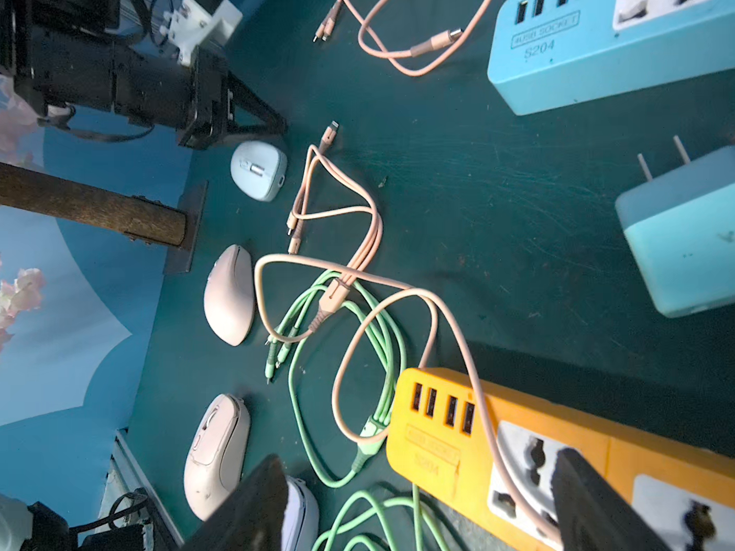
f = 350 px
Q1. How much farther forward along the approach axis is the light-blue wireless mouse near (259, 170) than the fingertips in inches? No need to be exact.
A1. 13

Q2. how far should the hand go to the side and up or down to be in front of the light-blue wireless mouse near (259, 170)
Measure in inches. No need to be exact. Count right and down as positive.
A2. [-7, 0]

Q3. Find the distance between the orange power strip near (642, 473) and the camera. Measure in inches. No need to be exact.
A3. 5

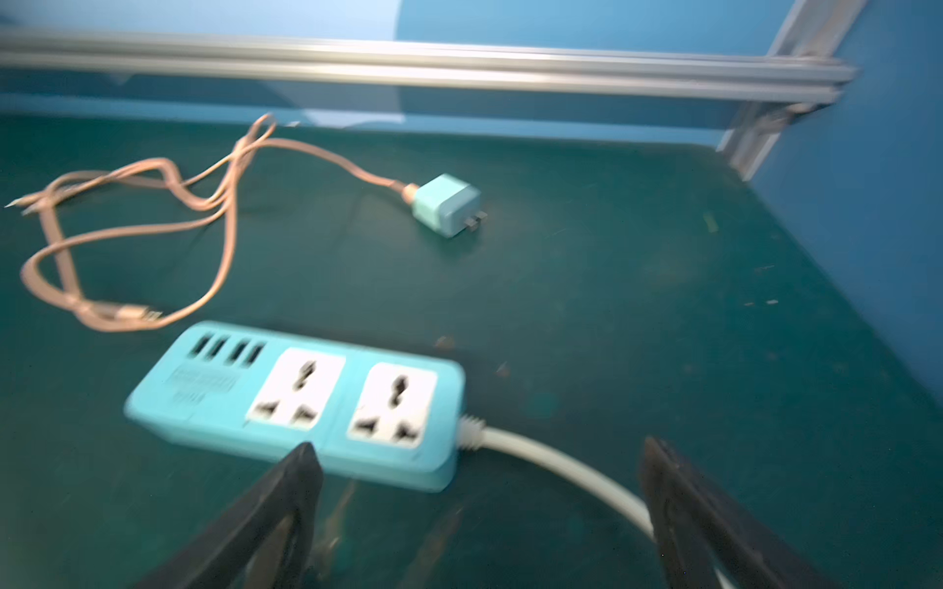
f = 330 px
Q4. How much farther forward along the approach axis is the blue power strip near (307, 397) than the fingertips in inches? No need to be exact.
A4. 2

